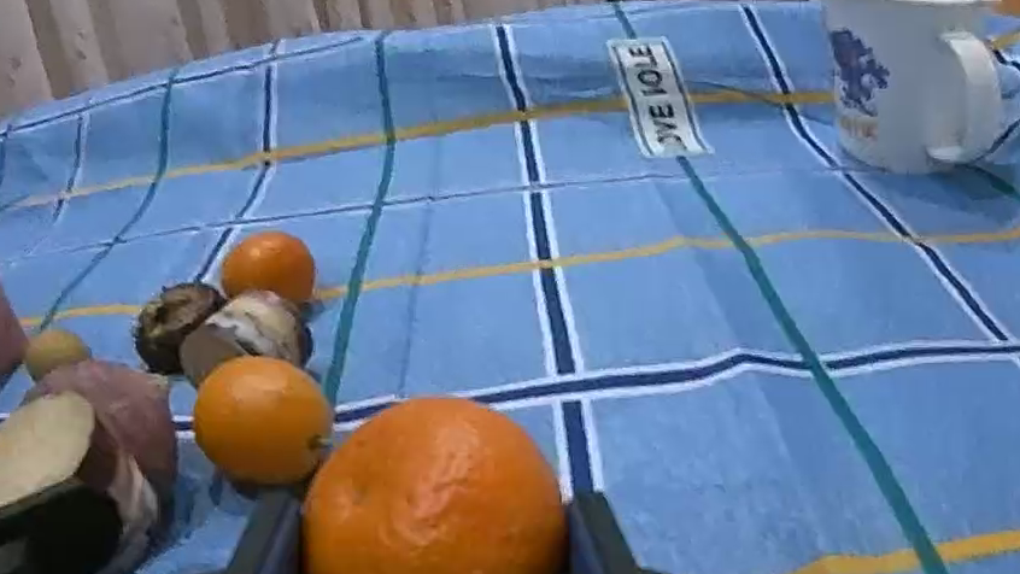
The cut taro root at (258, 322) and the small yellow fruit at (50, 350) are 0.098 meters apart.
